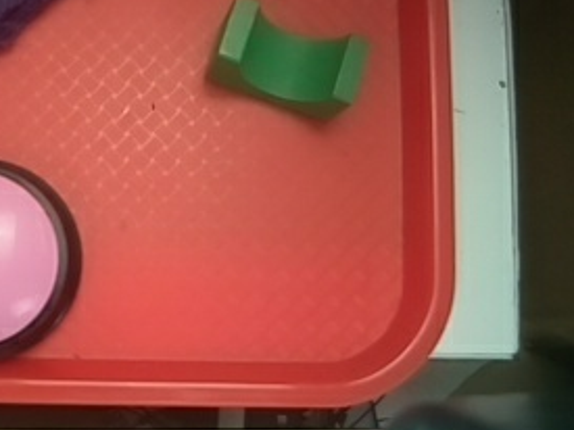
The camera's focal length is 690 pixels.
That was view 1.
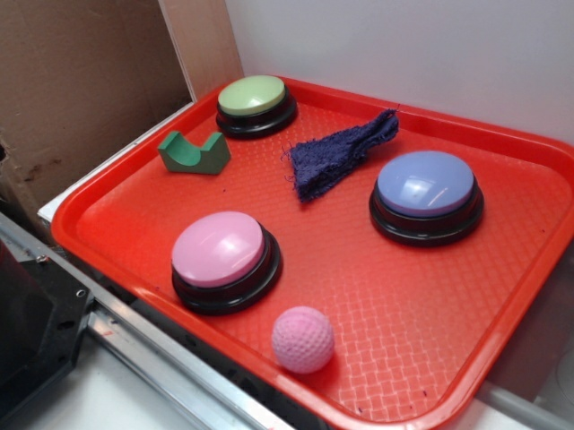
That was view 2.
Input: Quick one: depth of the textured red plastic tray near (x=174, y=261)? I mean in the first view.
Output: 29.9 centimetres.
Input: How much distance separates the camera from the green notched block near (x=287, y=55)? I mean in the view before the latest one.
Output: The depth is 31.1 centimetres.
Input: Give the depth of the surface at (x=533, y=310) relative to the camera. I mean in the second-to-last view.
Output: 34.1 centimetres.
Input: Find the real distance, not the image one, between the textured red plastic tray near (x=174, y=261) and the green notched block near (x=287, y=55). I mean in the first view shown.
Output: 10.2 centimetres
